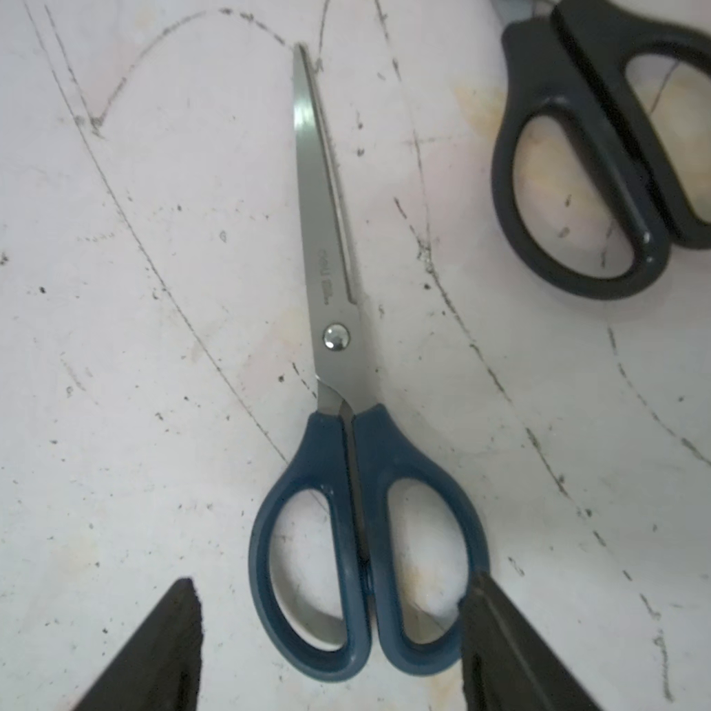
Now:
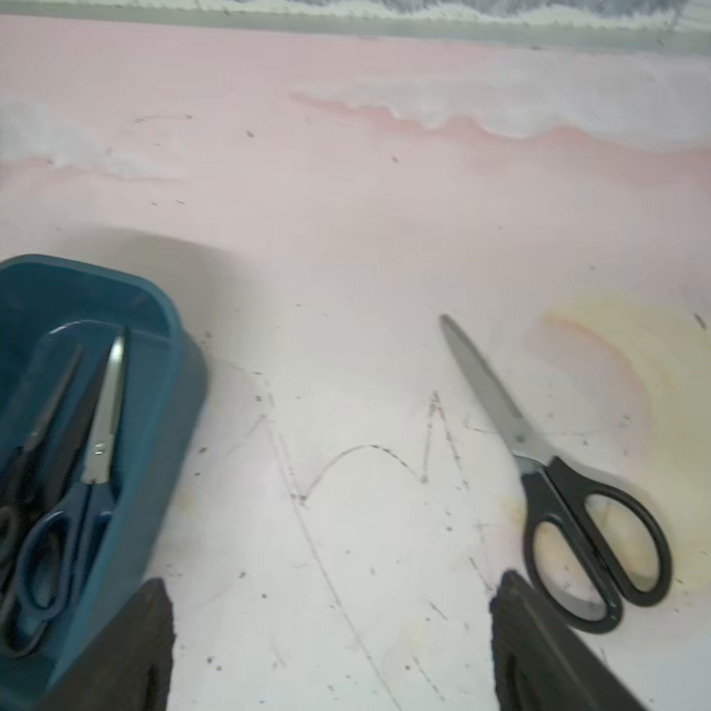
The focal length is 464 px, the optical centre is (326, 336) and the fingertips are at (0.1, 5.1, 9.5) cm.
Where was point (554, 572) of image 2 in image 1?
[546, 209]
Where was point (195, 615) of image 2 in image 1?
out of view
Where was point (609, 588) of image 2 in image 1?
[647, 221]
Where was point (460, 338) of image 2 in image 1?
out of view
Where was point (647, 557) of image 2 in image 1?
out of view
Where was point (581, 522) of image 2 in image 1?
[614, 105]
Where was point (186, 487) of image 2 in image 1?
out of view
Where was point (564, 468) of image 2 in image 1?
[594, 1]
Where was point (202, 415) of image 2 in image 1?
out of view
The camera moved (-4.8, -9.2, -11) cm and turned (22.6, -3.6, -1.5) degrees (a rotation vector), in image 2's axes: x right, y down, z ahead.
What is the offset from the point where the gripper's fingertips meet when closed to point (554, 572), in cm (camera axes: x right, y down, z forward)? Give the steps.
Same point in image 1: (546, 209)
Lens distortion: small, but non-square pixels can throw off triangulation
Depth ≈ 23.8 cm
Right of the camera ≈ 11.7 cm
Down from the camera ≈ 11.3 cm
Offset = (right, down, depth) − fingertips = (11.7, 11.3, 23.8) − (0.1, 5.1, 9.5) = (11.6, 6.2, 14.3) cm
Between the fingers? no
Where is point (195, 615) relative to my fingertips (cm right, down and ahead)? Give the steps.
Same point in image 1: out of view, so can't triangulate
Depth ≈ 26.4 cm
Right of the camera ≈ -7.5 cm
Down from the camera ≈ 14.9 cm
Offset = (right, down, depth) − fingertips = (-7.5, 14.9, 26.4) − (0.1, 5.1, 9.5) = (-7.6, 9.8, 16.9) cm
Between the fingers? no
